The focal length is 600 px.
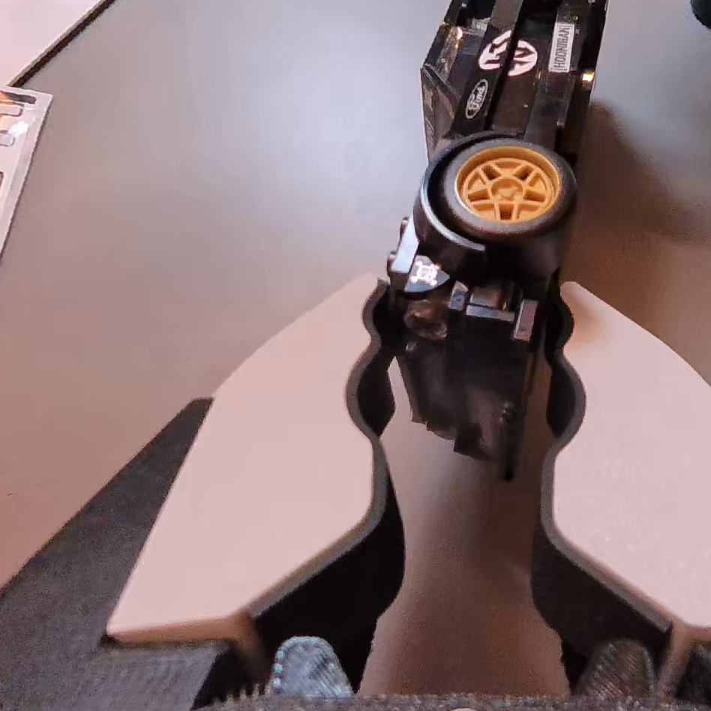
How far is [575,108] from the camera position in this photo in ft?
0.439

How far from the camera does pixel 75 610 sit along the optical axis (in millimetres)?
71

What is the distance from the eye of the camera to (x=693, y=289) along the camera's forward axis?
0.572 feet

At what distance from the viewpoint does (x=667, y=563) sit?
0.064 m

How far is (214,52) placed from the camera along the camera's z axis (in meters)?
0.254

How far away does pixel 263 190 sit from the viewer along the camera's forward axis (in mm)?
224

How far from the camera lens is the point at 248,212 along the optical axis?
0.222 m

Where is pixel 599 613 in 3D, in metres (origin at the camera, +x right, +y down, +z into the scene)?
(0.028, 0.029, 0.065)

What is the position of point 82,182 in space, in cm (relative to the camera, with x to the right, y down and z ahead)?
(-9.5, -6.4, 24.2)

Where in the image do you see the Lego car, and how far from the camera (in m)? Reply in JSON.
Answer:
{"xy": [520, 82], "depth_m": 0.124}

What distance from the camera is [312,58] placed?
24.3cm
